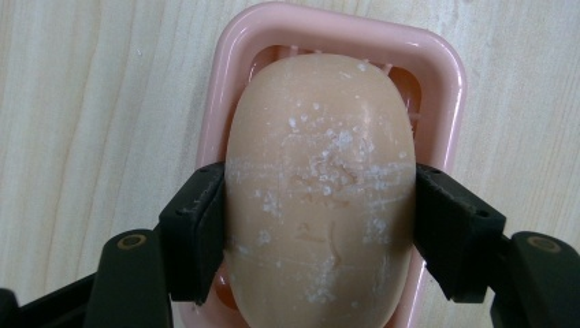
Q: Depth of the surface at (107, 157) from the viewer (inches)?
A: 5.1
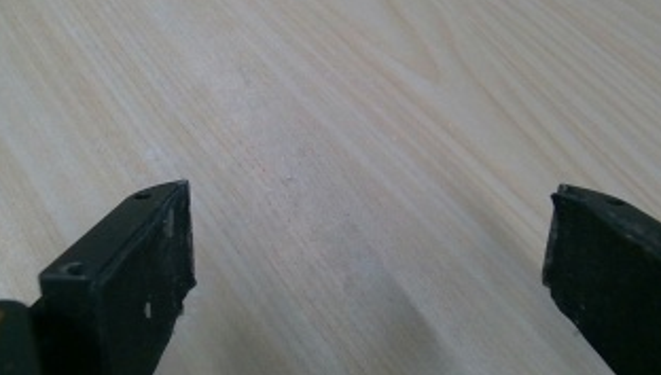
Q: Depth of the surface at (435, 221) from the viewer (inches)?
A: 5.6
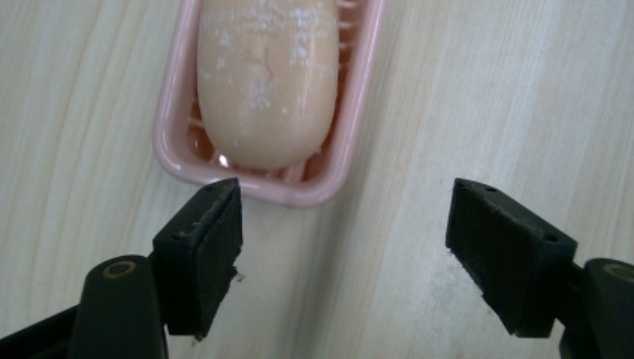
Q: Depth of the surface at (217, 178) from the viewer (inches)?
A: 5.4
